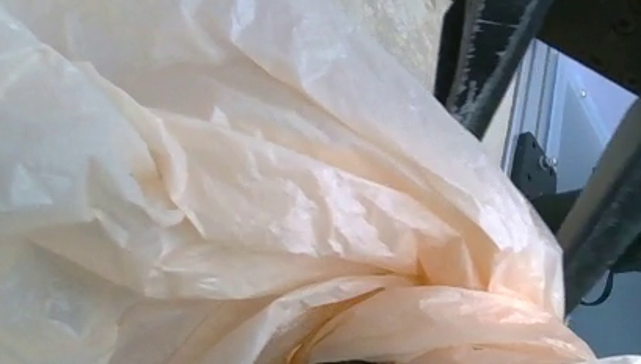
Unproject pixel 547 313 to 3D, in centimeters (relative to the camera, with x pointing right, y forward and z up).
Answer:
(4.3, 12.1, -2.5)

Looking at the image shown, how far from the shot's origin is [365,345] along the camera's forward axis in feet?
0.390

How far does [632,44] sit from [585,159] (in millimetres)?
660

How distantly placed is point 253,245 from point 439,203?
0.123ft

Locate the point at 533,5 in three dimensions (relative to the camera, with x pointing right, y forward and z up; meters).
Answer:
(0.038, 0.120, 0.032)

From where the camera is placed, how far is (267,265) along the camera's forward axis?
13.4 cm

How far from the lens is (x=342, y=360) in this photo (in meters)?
0.114

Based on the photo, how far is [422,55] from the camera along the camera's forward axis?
508 millimetres

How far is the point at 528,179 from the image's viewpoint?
60.7cm

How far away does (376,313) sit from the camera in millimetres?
121

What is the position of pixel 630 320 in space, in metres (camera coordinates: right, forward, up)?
(0.377, 0.769, -0.168)

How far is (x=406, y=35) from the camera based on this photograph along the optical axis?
49.7 centimetres

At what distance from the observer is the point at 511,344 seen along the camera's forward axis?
0.112 meters

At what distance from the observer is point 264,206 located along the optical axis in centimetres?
13.5
